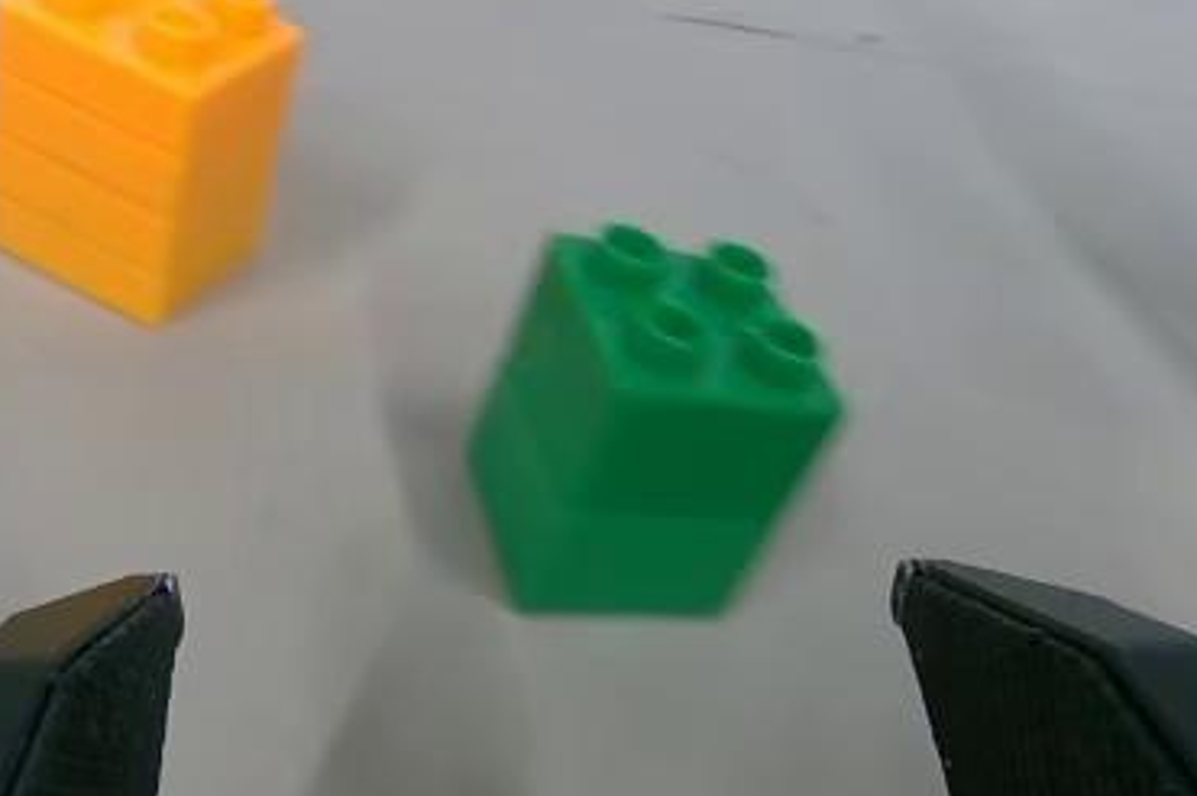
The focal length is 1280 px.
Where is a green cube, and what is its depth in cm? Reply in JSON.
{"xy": [651, 425], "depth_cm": 14.4}
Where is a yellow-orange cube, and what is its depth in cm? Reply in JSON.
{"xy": [137, 127], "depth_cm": 16.5}
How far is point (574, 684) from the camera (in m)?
0.16
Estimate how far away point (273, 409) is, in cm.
18.1
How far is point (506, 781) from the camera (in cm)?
14.5
